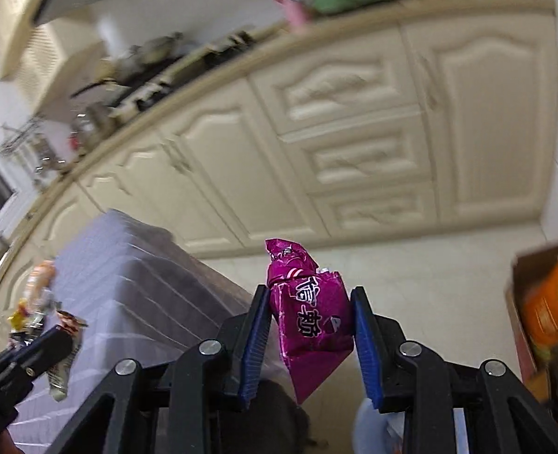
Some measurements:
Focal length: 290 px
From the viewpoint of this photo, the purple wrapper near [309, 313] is 0.111 m away.
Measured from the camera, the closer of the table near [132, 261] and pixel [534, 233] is the table near [132, 261].
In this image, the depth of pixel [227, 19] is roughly 1.026 m.
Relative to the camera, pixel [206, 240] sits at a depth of 1.314 m.
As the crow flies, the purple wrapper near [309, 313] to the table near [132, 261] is 0.291 m.
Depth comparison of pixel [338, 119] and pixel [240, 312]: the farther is pixel [338, 119].
